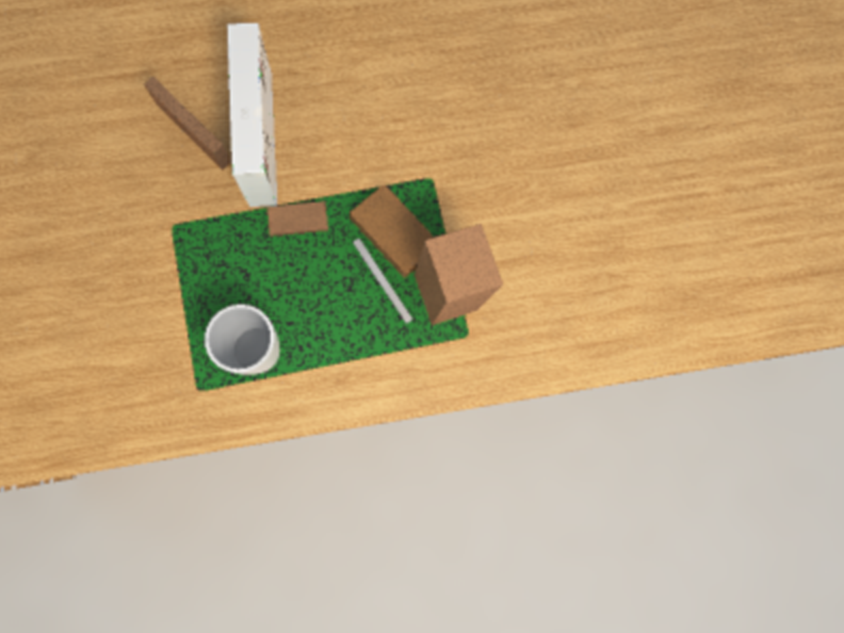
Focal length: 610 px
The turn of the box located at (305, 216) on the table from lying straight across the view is 7 deg.
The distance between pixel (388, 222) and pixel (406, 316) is 130 millimetres.
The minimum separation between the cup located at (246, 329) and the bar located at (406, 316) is 158 millimetres.
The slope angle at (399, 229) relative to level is 0 deg.
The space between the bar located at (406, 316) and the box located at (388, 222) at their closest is 10 millimetres.
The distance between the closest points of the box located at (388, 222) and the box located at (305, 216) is 32 millimetres.
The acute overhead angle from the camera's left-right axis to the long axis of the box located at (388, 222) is 47 deg.
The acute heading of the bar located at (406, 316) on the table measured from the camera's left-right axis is 56 deg.
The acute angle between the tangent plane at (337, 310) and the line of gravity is 90 deg.
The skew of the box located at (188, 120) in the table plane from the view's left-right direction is 44 deg.
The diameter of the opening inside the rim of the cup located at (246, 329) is 72 millimetres.
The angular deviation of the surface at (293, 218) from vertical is 90 deg.
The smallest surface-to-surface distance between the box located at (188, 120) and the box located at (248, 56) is 23 millimetres.
